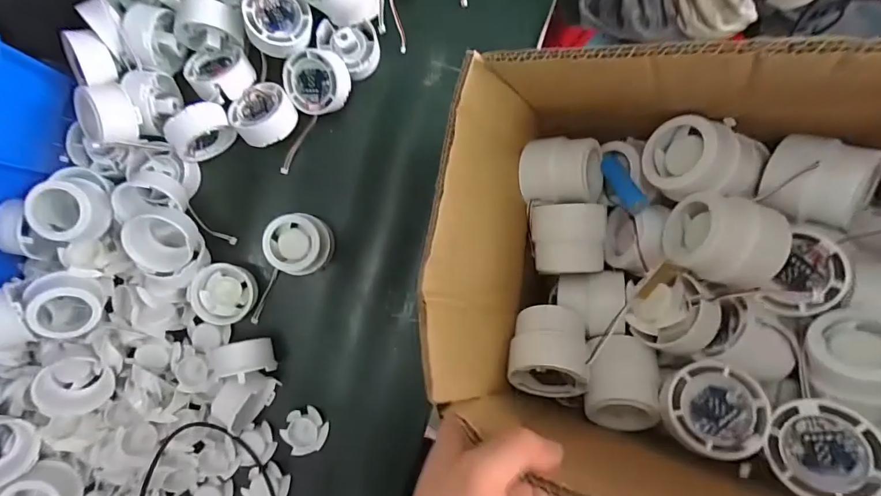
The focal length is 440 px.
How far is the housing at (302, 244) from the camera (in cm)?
40.2
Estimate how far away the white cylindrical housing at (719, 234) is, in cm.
28.0
